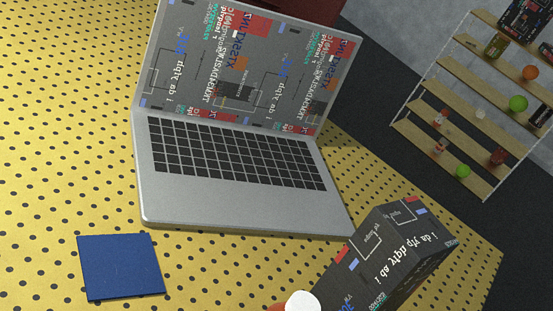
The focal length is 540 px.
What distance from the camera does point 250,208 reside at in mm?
710

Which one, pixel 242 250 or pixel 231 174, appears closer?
pixel 242 250

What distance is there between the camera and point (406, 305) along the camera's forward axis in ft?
2.34

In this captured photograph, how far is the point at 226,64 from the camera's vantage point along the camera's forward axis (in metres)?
0.77

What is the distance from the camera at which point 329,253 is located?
2.386 feet

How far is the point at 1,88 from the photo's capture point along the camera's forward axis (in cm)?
70.2

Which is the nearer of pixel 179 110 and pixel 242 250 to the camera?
pixel 242 250

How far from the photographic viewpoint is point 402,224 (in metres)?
0.53

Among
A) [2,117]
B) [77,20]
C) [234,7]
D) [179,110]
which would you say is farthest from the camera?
[77,20]

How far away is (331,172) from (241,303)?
1.076ft

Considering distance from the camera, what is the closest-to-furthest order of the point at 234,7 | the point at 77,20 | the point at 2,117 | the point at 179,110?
the point at 2,117 < the point at 234,7 < the point at 179,110 < the point at 77,20

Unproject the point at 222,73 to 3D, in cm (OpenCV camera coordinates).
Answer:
(-7.8, -11.9, 77.2)

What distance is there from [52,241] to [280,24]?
1.358ft

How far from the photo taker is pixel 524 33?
2.34m

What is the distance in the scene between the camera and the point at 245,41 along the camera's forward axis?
2.477 ft

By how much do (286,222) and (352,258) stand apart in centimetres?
17.3

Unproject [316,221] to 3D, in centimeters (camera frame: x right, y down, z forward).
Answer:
(5.5, 9.2, 74.6)

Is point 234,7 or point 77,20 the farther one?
point 77,20

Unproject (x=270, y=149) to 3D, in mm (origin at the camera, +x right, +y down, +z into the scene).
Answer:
(-10, -10, 830)

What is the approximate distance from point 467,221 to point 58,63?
203.7cm

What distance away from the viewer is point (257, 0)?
2.22 metres

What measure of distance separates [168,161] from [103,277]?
0.657ft

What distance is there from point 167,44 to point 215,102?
0.381 ft
